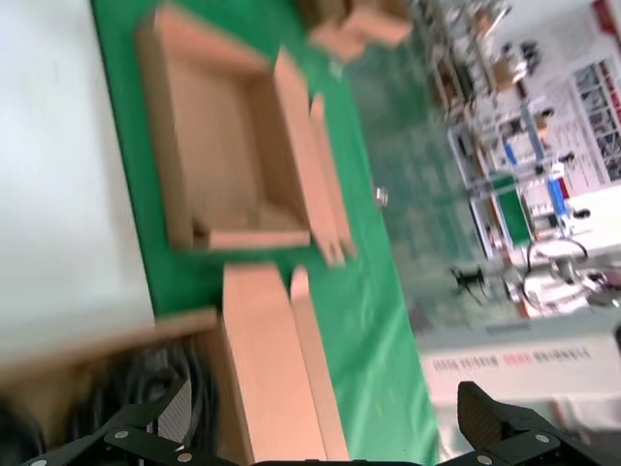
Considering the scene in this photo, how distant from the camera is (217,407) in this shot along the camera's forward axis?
328 mm

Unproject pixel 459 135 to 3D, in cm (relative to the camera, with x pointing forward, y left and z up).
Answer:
(518.1, -201.3, 135.6)

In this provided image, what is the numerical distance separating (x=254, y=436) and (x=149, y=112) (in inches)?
12.67

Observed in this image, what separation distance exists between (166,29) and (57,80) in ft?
0.411

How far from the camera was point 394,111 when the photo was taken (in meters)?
3.555

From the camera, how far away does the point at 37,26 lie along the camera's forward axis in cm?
32.2

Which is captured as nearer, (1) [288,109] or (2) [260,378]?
(2) [260,378]

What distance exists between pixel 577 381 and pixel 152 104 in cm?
163.2

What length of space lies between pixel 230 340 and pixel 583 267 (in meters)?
1.881

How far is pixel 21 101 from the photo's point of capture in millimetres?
297

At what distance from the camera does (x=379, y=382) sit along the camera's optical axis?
647 mm

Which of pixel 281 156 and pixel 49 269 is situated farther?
pixel 281 156

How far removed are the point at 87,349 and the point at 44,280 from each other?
0.076 m

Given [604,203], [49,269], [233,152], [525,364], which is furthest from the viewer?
[604,203]

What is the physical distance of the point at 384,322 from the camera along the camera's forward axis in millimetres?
719

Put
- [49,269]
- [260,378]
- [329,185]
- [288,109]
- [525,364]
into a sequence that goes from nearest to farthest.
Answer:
[49,269]
[260,378]
[288,109]
[329,185]
[525,364]

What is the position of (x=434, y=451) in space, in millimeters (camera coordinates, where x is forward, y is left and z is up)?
(751, -243, -434)

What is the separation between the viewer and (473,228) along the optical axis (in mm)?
4983

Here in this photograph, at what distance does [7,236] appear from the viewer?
0.267m

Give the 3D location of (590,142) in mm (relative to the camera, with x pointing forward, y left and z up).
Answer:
(4736, -3505, 1163)

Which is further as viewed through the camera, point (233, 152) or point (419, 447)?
point (419, 447)

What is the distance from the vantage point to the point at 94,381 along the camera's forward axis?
283mm

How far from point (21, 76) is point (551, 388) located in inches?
68.08
